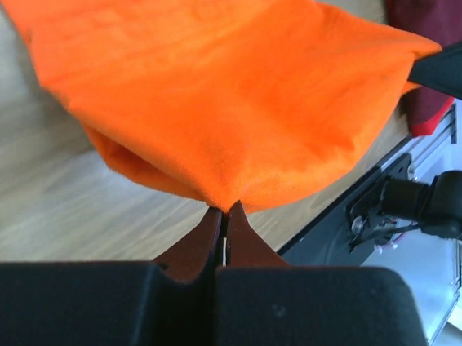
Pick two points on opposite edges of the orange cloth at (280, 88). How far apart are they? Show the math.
True span ≈ 25.0 cm
Opposite edges: (44, 88), (410, 88)
Apparent span = 410 - 44 = 366 px
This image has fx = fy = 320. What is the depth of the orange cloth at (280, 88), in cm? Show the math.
Depth = focal length · true span / apparent span = 320 · 25.0 / 366 = 21.9 cm
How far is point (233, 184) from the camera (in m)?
0.14
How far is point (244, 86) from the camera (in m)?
0.23
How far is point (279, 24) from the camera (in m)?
0.27
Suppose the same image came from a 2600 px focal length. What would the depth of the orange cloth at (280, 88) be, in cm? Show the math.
Depth = focal length · true span / apparent span = 2600 · 25.0 / 366 = 177.6 cm
